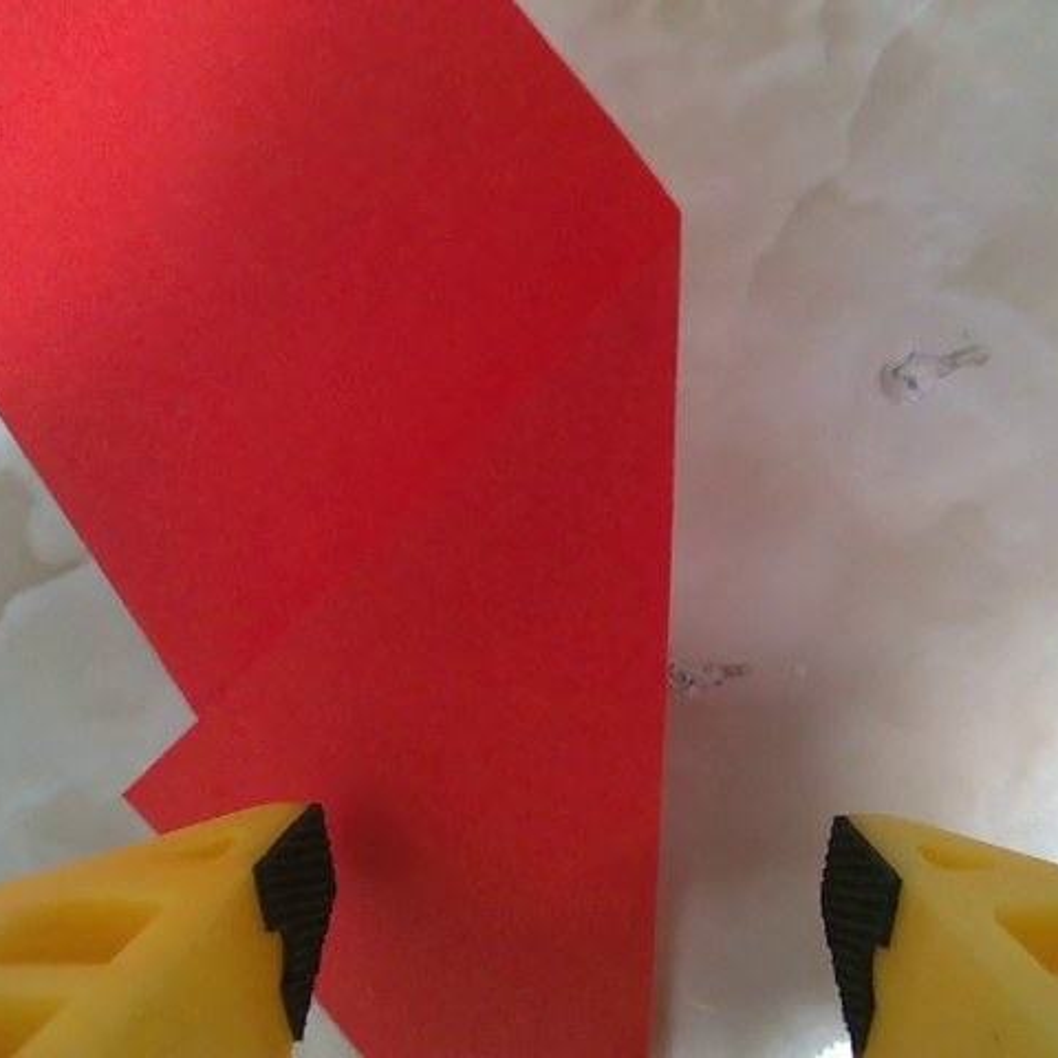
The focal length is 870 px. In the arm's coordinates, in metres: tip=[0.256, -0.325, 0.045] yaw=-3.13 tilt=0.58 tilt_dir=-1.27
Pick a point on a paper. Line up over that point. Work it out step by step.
Paper: at (369, 441)
Where the gripper would land: (618, 795)
Offset right in the picture ≈ -0.040 m
Offset up in the picture ≈ 0.052 m
Picture right, in the arm's axes = (cos(yaw), sin(yaw)) = (cos(-3.13), sin(-3.13)) = (-1.000, -0.012)
Picture up, in the arm's axes = (-sin(yaw), cos(yaw)) = (0.012, -1.000)
Move = offset right × picture right + offset up × picture up = -0.040 × (-1.000, -0.012) + 0.052 × (0.012, -1.000) = (0.041, -0.052) m
Goal = tip + move = (0.256, -0.325) + (0.041, -0.052) = (0.297, -0.377) m
Distance to move = √(0.041² + (-0.052)²) = 0.066 m
Lined up before moving (within 0.02 m)? 0.066 ≥ 0.02, so no
